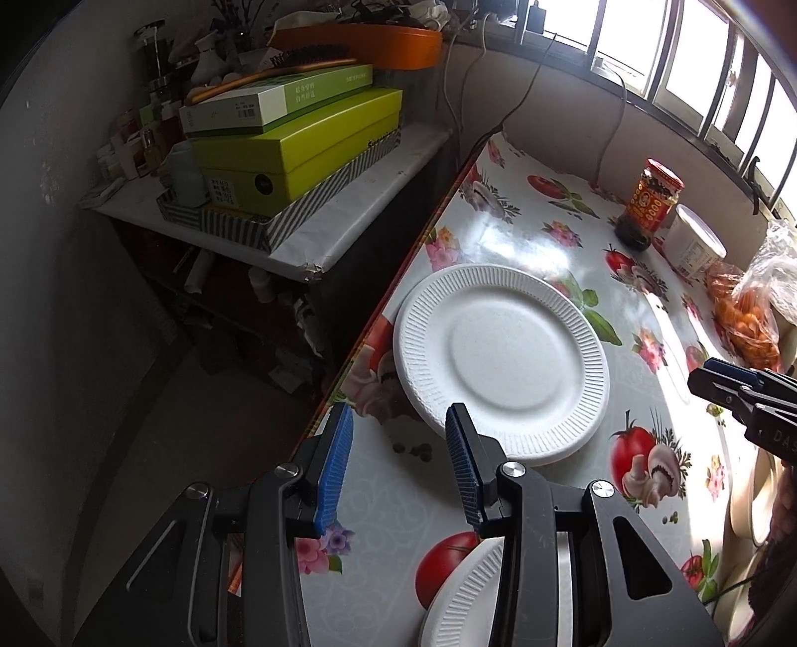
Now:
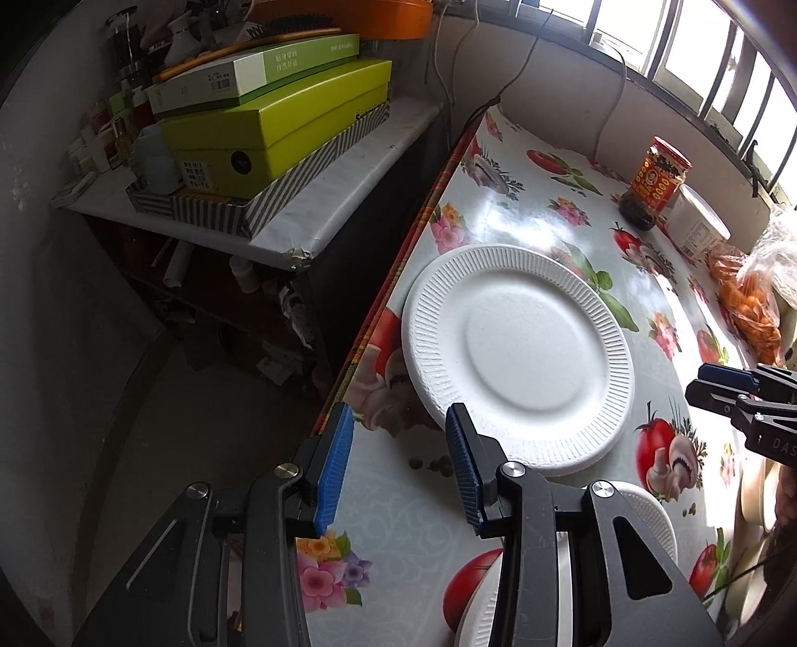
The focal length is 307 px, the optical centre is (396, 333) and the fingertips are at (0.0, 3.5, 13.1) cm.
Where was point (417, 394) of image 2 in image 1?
[403, 389]
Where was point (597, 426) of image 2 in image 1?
[567, 426]
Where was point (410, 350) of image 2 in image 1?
[399, 351]
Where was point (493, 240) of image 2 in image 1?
[484, 260]
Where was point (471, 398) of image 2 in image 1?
[452, 395]
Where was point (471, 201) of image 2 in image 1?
[467, 225]
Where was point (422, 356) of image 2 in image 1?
[409, 356]
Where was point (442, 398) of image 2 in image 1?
[424, 392]
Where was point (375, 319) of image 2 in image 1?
[372, 325]
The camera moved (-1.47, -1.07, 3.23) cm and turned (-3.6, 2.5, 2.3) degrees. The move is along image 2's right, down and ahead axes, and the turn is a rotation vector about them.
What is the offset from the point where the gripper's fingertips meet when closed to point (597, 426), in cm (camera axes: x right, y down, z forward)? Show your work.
Match in image 1: (567, 426)
Lens distortion: too large to triangulate
Estimated depth: about 15.7 cm
Right of the camera: about 12.7 cm
Down from the camera: about 5.9 cm
Offset = (right, down, depth) - fingertips = (12.7, 5.9, 15.7) - (0.0, 3.5, 13.1) = (12.7, 2.4, 2.6) cm
Between the fingers? no
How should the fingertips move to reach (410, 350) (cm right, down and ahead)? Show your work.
Match in image 1: (399, 351)
Lens distortion: small
Without the rotation = (399, 351) rotated by (3.6, -2.5, -2.3) degrees = (386, 332)
Shift in x = 386 - 410 = -24 px
Pixels from centre = 386 - 396 = -10 px
Depth = (focal length * move right - pixels from centre * move ahead) / shift = (307 * (-1.47) - (-10) * 3.23) / (-24) = (-451.29 - (-32.3)) / (-24) = -418.99 / (-24) = 17.5 cm
Right of the camera = (x - centre x) * depth / focal length = (410 - 396) * 17.5 / 307 = 0.8 cm
Down from the camera = (y - centre y) * depth / focal length = (350 - 333) * 17.5 / 307 = 1.0 cm
Offset = (right, down, depth) - fingertips = (0.8, 1.0, 17.5) - (0.0, 3.5, 13.1) = (0.8, -2.5, 4.4) cm
Between the fingers? no
